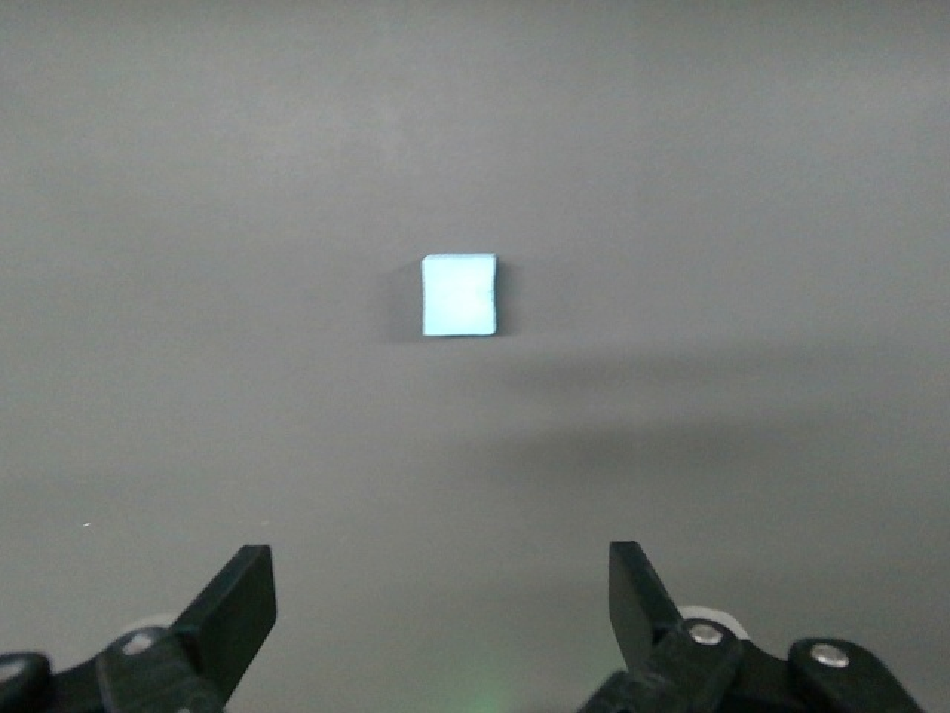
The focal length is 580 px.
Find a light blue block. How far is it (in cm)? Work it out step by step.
Pixel: (456, 278)
Opposite edges: (459, 254), (459, 334)
Size in pixels = 334 - 254 = 80 px
Actual size: about 6.5 cm
Distance = focal length * actual size / size in pixels = 580 * 6.5 / 80 = 47.1 cm
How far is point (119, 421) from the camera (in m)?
0.561
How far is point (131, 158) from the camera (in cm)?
50.3
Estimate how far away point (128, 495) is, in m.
0.579
